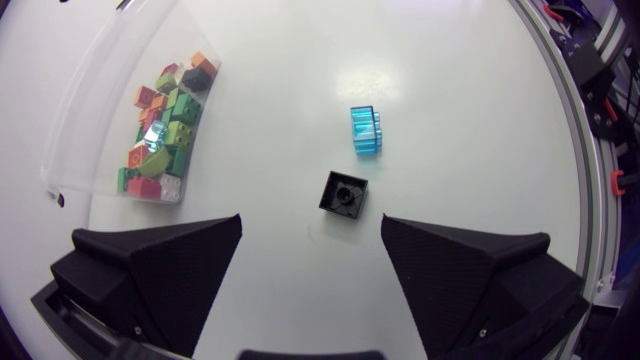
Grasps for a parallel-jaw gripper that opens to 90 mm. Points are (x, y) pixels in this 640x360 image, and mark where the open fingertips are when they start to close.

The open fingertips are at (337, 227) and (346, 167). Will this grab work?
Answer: Yes

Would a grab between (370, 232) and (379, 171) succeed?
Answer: No

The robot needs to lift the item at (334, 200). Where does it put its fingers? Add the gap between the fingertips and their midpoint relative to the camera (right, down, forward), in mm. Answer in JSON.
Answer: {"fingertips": [[317, 189], [377, 206]], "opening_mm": 54, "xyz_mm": [30, 30, 190]}

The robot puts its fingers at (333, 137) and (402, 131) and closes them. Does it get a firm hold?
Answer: Yes

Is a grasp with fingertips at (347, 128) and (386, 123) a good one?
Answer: Yes

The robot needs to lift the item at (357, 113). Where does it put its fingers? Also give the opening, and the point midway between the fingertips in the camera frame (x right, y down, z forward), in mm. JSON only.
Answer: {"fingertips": [[343, 137], [393, 132]], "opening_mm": 46, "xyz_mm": [52, -26, 200]}

